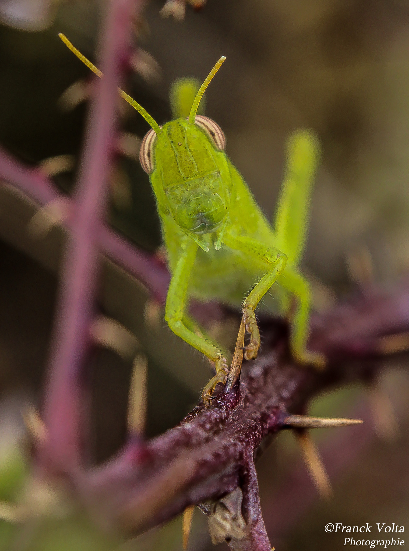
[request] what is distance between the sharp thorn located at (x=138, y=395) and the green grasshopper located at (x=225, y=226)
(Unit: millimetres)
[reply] A string stretched from the sharp thorn located at (x=138, y=395) to the green grasshopper located at (x=225, y=226) would measure 13mm.
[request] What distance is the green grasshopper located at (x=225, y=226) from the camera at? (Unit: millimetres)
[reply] Seen from the camera, the green grasshopper located at (x=225, y=226) lies at a depth of 48mm.
